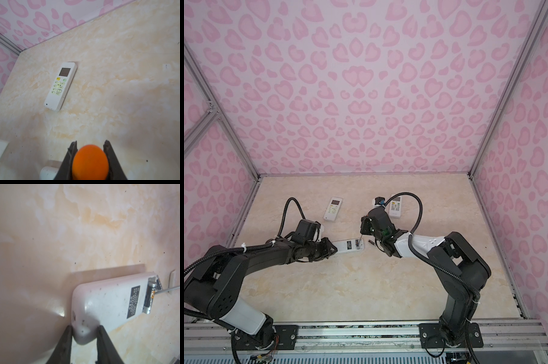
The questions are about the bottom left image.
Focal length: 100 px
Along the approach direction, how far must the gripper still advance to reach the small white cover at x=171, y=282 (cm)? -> 12.6 centimeters
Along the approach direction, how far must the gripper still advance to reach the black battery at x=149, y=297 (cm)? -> 4.4 centimeters
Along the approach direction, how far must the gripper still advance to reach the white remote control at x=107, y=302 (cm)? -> 1.1 centimeters
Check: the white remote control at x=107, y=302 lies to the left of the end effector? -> No
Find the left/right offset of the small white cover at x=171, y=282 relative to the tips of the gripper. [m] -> Right by 0.195 meters
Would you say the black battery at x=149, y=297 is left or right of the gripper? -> Right
